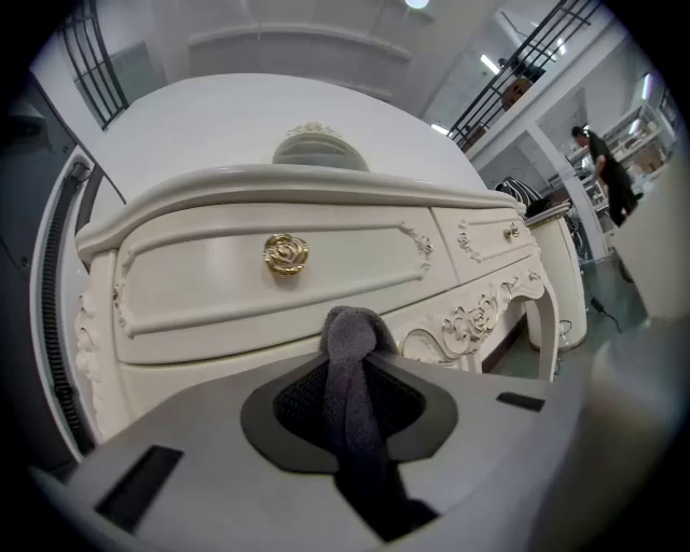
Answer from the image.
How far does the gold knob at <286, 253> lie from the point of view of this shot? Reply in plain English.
Maybe 104 mm.
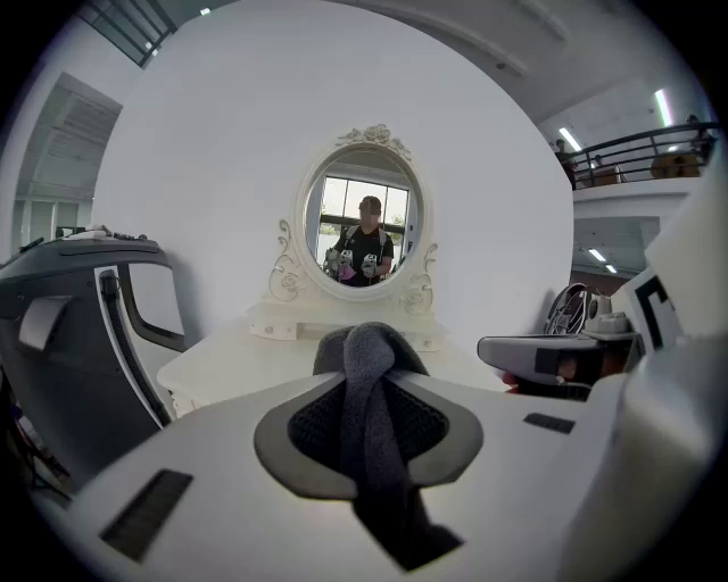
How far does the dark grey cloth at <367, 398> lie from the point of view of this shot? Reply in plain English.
Maybe 88 mm.
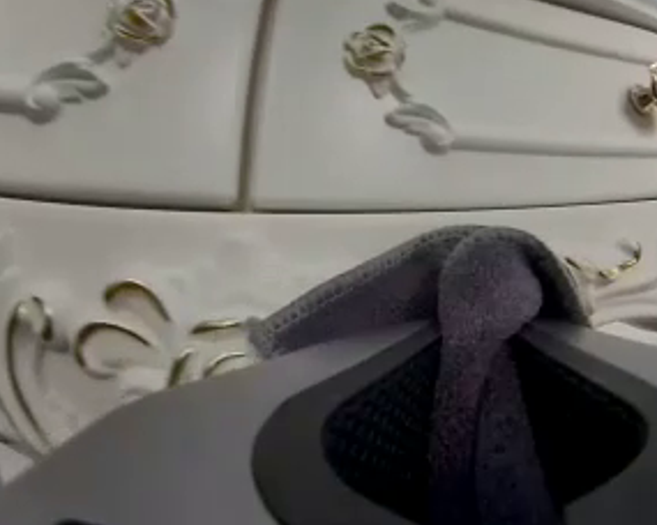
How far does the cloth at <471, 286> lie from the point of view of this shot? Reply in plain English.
Maybe 97 mm.
